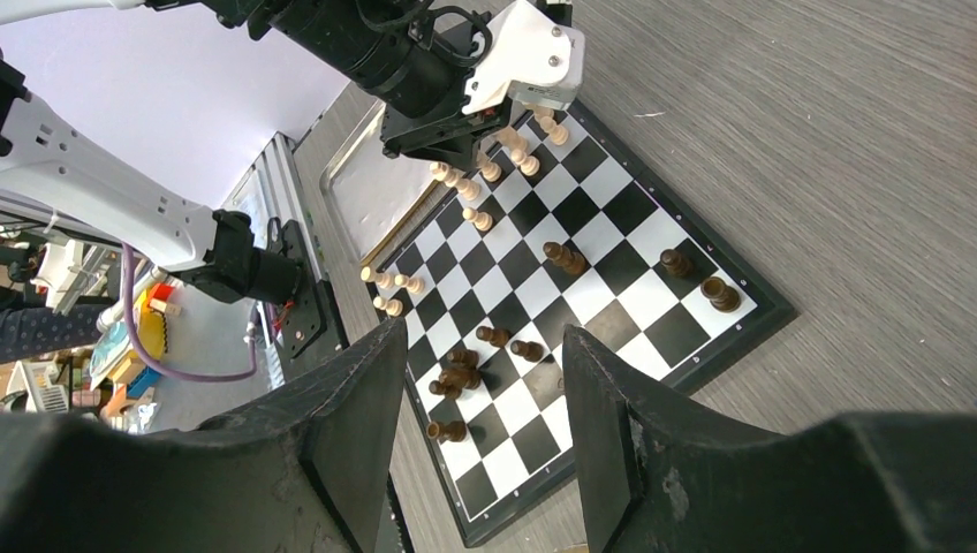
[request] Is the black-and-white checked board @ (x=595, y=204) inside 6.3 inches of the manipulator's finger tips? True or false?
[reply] False.
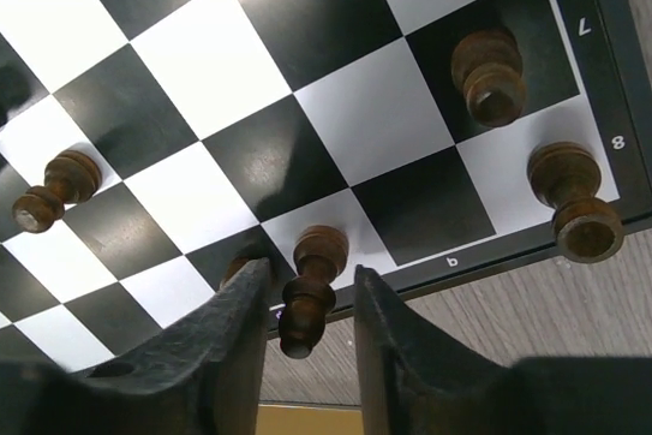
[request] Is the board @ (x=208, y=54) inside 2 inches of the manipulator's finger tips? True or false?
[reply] False.
